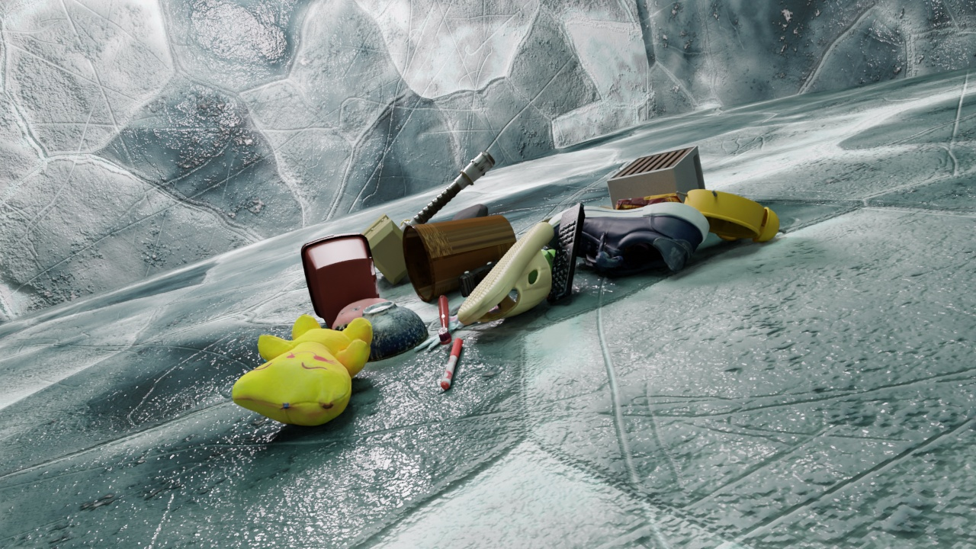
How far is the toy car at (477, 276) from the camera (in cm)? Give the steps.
Edge pixels: (494, 261), (462, 297)
Actual size ≈ 7.8 cm
Size in the image = sqrt((494 - 462)^2 + (297 - 261)^2) = 48 px
Focal length ≈ 700 px
Depth = focal length * actual size / size in the image = 700 * 7.8 / 48 = 113.8 cm
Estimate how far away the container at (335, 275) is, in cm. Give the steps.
Edge pixels: (315, 240), (334, 328)
Actual size ≈ 15.6 cm
Size in the image = sqrt((334 - 315)^2 + (328 - 240)^2) = 90 px
Depth = focal length * actual size / size in the image = 700 * 15.6 / 90 = 121.3 cm
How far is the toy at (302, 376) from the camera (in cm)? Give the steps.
Edge pixels: (233, 402), (369, 323)
Actual size ≈ 18.8 cm
Size in the image = sqrt((369 - 233)^2 + (402 - 323)^2) = 157 px
Depth = focal length * actual size / size in the image = 700 * 18.8 / 157 = 83.8 cm
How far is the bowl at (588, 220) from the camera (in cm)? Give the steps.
Edge pixels: (545, 220), (616, 211)
Actual size ≈ 13.3 cm
Size in the image = sqrt((616 - 545)^2 + (220 - 211)^2) = 72 px
Depth = focal length * actual size / size in the image = 700 * 13.3 / 72 = 129.3 cm
